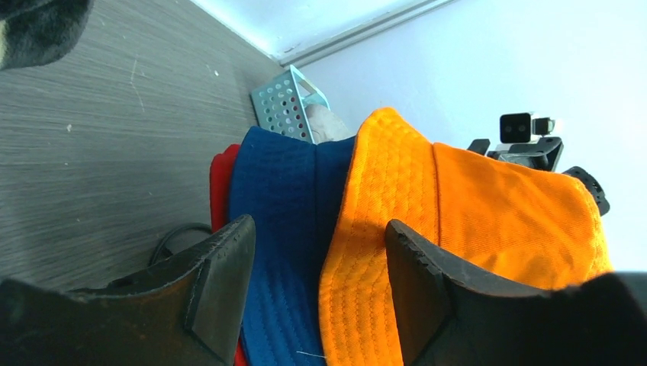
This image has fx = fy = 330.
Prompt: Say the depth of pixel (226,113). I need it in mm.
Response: 453 mm

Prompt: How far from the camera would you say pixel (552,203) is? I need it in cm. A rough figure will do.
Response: 17 cm

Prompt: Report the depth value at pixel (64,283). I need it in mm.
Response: 193 mm

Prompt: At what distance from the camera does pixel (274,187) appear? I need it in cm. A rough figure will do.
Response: 18 cm

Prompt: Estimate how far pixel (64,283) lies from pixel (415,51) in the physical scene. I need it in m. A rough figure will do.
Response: 0.80 m

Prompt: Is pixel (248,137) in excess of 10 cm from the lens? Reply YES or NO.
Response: YES

